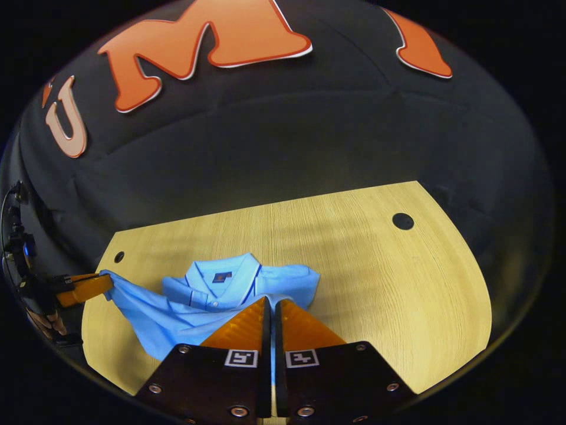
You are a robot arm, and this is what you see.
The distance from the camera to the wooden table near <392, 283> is 266 mm.
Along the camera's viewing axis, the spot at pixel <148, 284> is 341 mm out.
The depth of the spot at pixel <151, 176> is 361 mm.
